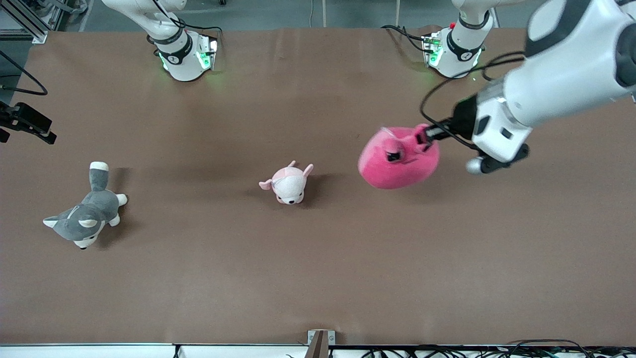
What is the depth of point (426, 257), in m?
1.039
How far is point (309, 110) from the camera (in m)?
1.234
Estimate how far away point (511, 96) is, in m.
0.447
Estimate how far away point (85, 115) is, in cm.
124.9
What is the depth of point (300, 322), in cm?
97.2
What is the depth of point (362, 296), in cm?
99.9
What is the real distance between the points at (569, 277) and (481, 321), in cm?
31.6
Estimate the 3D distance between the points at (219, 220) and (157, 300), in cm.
30.1
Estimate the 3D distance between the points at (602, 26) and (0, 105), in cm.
86.6
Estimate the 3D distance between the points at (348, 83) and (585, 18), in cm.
91.9
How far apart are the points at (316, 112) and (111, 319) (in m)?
0.945
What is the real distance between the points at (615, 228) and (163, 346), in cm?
146.0
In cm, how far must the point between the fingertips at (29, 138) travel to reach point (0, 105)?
11.4
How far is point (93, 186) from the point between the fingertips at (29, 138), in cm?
43.1
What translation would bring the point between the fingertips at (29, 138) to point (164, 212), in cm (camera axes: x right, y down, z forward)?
4.6, 19.2, 46.8
